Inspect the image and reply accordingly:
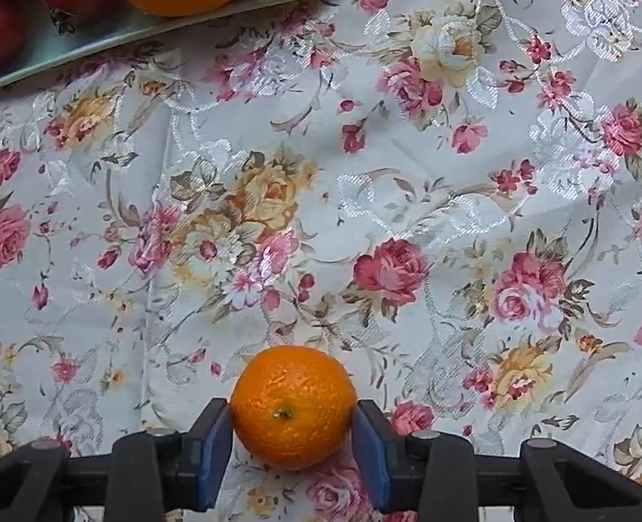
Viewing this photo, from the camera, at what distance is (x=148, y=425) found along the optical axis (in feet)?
0.589

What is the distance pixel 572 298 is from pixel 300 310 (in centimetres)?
10.0

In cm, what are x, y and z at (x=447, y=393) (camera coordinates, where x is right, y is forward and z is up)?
(4.5, 17.8, -4.6)

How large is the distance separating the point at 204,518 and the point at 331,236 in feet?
0.371

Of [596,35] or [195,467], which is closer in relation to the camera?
[195,467]

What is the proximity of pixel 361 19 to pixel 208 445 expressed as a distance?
168 millimetres

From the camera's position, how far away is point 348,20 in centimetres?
19.5

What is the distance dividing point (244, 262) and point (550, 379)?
0.119 meters

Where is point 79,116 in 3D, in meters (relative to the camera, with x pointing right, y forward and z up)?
(-0.098, 0.195, 0.060)

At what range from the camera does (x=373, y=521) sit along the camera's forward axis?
173mm

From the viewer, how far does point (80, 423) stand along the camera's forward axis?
0.181 meters

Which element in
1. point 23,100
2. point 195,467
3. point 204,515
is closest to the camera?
point 195,467

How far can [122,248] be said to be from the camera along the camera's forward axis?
0.188m

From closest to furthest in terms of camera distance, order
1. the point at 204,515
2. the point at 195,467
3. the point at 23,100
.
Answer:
the point at 195,467 → the point at 204,515 → the point at 23,100

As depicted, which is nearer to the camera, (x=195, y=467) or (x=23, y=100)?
(x=195, y=467)

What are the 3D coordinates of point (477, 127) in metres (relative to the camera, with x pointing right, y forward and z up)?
(0.058, 0.187, 0.050)

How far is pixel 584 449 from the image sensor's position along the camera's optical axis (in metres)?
0.173

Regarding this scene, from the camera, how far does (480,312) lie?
0.181 metres

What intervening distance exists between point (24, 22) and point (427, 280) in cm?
20.4

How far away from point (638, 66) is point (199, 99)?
0.185 m

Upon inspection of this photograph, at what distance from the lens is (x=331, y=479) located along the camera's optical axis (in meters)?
0.175

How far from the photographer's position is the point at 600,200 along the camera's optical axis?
0.180 meters
